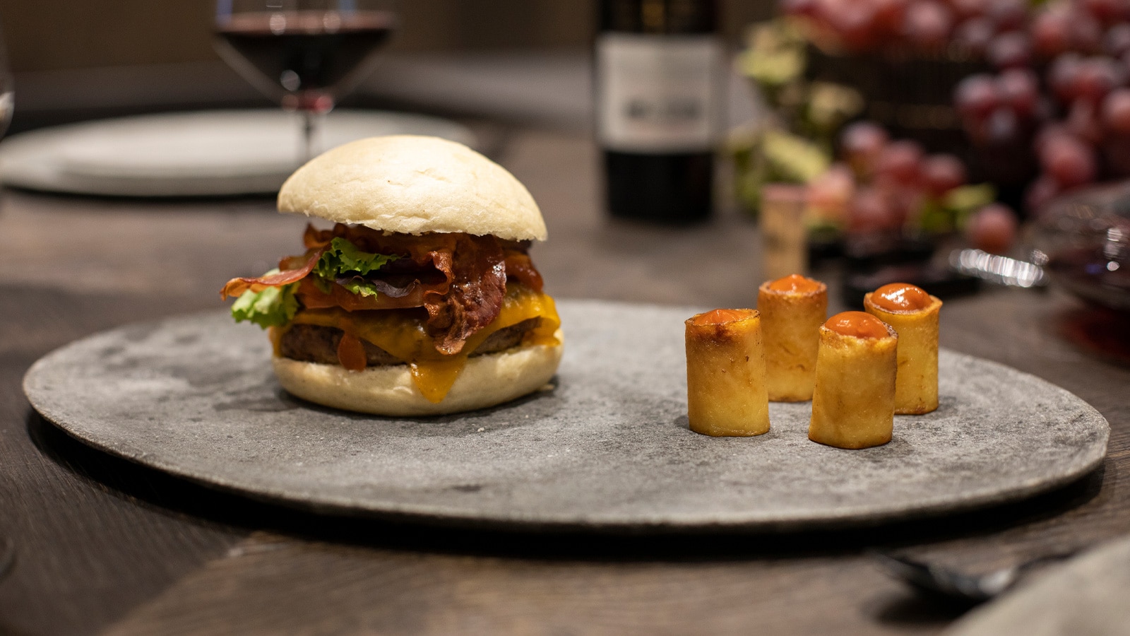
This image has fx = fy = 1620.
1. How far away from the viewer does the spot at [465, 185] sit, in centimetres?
~54.5 centimetres
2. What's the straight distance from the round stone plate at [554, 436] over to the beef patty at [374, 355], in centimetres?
~7.3 centimetres
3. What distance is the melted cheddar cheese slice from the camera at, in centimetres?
~54.0 centimetres
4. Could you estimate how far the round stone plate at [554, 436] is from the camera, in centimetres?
~51.5 centimetres
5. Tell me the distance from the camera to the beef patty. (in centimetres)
~54.6 centimetres
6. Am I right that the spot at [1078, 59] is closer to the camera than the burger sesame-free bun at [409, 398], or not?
No
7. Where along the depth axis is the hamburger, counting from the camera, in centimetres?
~54.4 centimetres
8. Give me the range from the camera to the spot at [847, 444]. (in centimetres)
~49.3 centimetres
